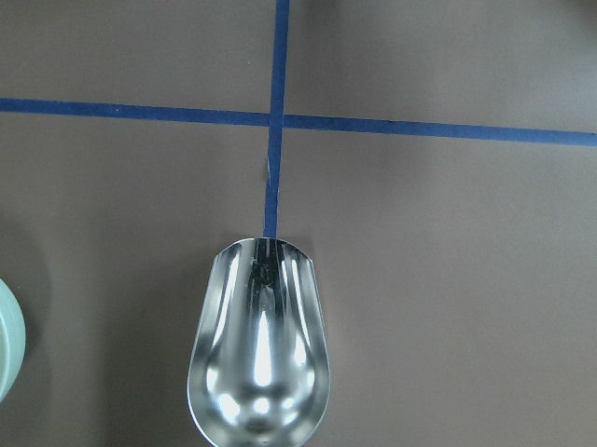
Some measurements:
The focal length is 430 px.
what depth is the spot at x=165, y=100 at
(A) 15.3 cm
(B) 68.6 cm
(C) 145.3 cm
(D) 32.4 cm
D
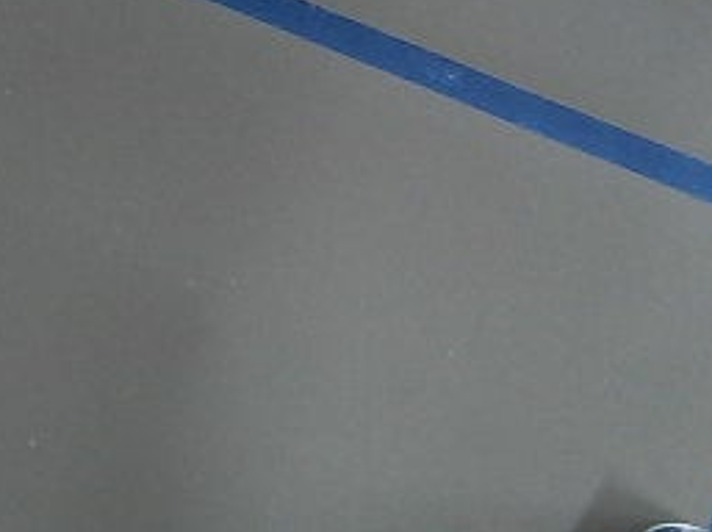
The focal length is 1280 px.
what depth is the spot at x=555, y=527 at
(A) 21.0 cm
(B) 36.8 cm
B
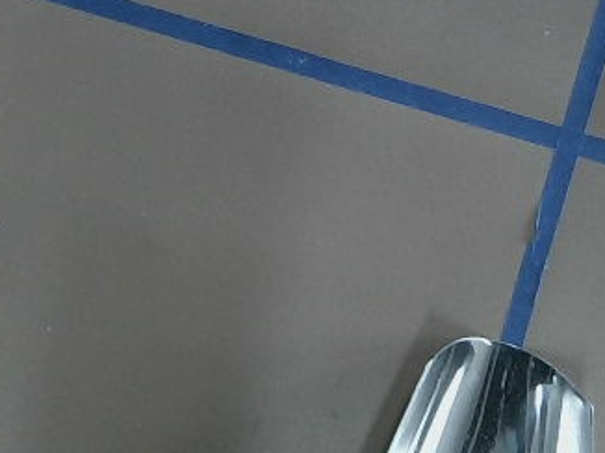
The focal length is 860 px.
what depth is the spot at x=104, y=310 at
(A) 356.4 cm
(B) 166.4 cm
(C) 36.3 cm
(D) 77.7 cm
C
